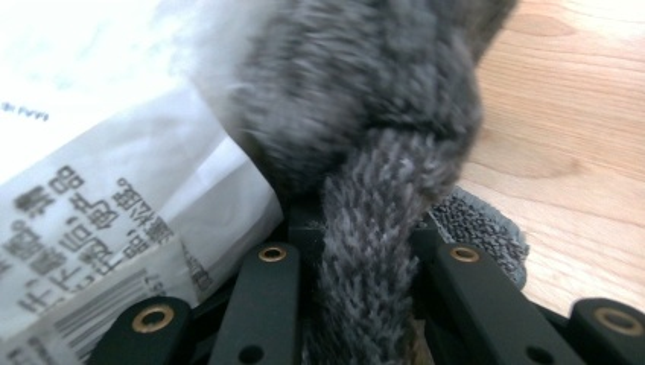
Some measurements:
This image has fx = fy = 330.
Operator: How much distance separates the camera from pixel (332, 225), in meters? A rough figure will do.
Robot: approx. 0.08 m
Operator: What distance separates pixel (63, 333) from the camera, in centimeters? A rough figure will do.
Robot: approx. 7 cm
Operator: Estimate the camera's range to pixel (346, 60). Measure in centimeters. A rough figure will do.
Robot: approx. 7 cm
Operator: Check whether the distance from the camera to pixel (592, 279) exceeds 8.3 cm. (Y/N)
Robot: Y
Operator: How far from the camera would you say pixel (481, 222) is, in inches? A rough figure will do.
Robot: approx. 4 in
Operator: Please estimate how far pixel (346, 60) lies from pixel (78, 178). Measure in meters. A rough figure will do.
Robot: approx. 0.06 m
